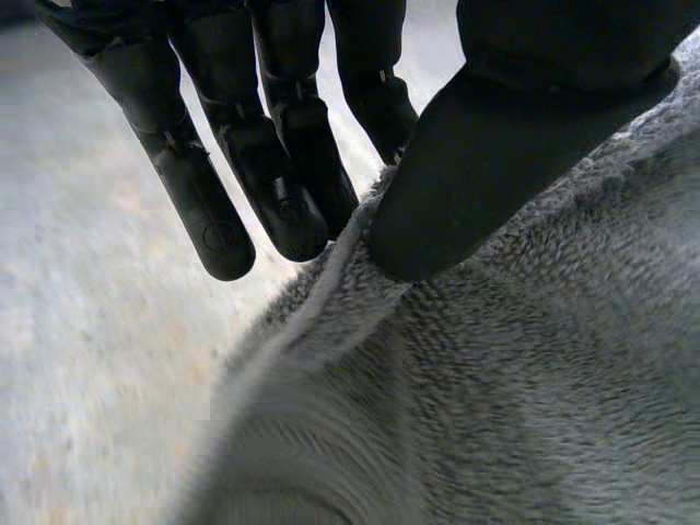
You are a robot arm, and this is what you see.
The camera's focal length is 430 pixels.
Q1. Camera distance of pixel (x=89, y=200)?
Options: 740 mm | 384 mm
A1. 740 mm

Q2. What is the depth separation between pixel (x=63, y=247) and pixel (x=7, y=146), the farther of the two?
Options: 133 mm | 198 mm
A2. 133 mm

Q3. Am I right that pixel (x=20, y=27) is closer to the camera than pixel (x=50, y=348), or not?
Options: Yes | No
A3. No

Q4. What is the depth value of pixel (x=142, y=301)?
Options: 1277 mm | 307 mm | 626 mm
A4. 626 mm

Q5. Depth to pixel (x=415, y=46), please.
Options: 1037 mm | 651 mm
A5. 1037 mm

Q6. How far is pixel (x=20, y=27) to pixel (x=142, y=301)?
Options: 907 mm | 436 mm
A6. 907 mm

